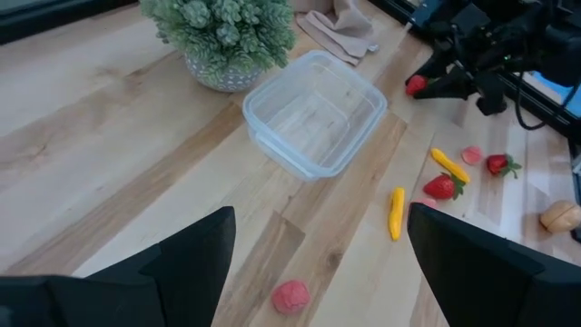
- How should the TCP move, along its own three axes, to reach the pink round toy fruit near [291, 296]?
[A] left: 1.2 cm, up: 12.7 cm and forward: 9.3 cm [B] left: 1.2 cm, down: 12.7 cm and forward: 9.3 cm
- [B]
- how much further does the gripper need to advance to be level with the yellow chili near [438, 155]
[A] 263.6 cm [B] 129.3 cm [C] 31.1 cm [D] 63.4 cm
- [C]
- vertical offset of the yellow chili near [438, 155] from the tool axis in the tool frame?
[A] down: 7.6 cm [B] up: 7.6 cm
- [A]
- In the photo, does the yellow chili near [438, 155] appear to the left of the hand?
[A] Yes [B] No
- [B]
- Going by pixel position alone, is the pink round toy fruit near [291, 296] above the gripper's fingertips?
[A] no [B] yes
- [A]
